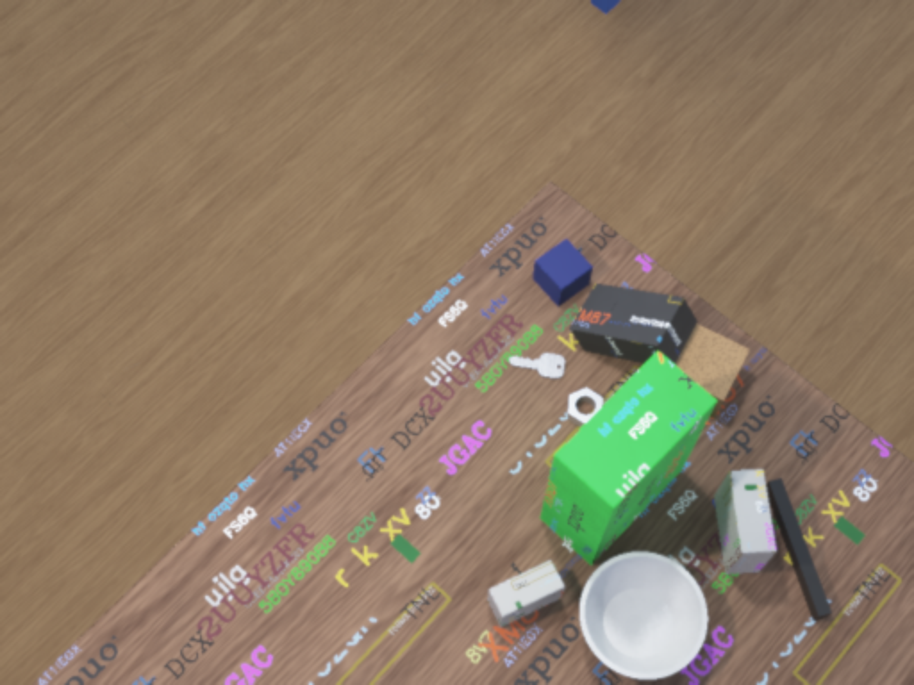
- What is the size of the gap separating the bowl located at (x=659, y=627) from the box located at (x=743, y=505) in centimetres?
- roughly 3.3 centimeters
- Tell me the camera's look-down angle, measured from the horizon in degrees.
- roughly 66°
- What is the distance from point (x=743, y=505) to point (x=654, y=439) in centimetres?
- roughly 11.8 centimeters
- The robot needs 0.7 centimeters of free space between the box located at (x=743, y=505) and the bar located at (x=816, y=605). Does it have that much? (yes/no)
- yes
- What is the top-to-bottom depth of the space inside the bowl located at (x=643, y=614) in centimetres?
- roughly 2.9 centimeters
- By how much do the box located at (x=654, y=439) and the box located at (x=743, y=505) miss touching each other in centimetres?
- roughly 3.1 centimeters
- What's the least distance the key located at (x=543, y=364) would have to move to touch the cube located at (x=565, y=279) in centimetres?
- roughly 4.4 centimeters
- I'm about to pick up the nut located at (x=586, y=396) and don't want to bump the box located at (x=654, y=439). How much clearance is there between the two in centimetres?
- roughly 2.0 centimeters
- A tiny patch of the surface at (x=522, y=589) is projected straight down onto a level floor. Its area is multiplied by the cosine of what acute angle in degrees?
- roughly 0°
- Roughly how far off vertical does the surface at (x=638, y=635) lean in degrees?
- roughly 90°
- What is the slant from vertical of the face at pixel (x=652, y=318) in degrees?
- roughly 57°
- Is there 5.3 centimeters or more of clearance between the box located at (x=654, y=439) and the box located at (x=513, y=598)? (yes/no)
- no
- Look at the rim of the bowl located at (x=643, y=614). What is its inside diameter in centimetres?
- roughly 8.4 centimeters
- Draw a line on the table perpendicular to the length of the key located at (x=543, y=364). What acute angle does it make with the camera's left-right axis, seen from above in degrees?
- roughly 82°
